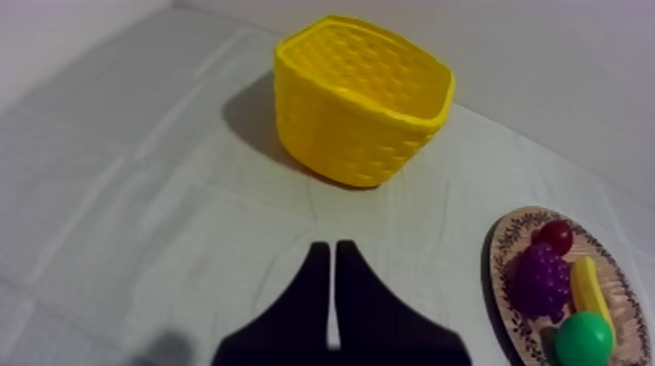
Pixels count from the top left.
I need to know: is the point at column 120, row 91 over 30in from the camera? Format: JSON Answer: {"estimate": false}
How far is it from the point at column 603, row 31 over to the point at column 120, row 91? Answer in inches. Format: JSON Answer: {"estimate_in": 31.5}
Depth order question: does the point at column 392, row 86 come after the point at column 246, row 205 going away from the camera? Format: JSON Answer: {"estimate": true}
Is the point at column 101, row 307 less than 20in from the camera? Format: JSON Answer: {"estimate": true}
